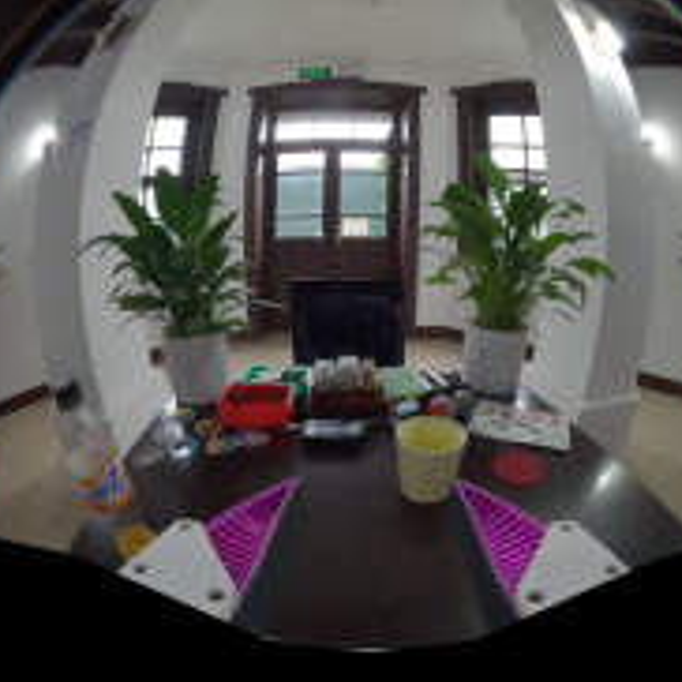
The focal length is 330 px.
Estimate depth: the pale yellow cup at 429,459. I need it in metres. Depth: 0.366 metres.
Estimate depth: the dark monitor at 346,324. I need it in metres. Depth: 1.153 metres.
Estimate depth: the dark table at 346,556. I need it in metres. Depth: 0.319 metres.
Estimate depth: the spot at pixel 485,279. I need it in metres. Depth: 0.707 metres.
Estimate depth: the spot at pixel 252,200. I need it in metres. Depth: 3.281 metres.
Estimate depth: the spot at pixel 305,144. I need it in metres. Depth: 3.426 metres.
